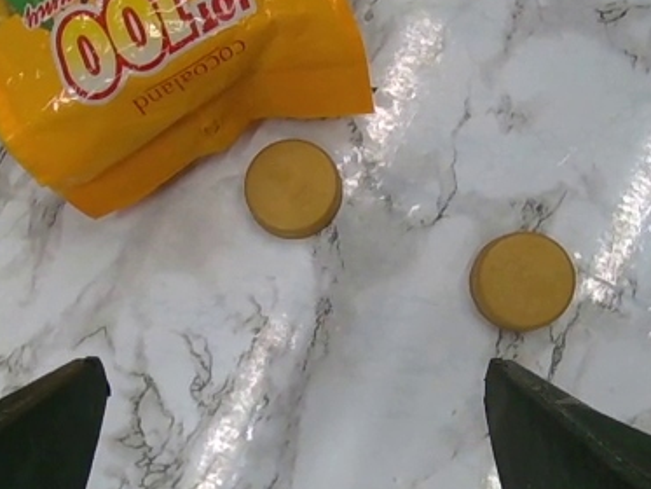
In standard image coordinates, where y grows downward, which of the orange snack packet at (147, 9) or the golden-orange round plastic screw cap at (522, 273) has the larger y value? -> the golden-orange round plastic screw cap
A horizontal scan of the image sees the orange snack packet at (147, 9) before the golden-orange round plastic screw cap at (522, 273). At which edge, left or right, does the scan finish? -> right
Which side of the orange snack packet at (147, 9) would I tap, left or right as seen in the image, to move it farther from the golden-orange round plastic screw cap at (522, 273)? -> right
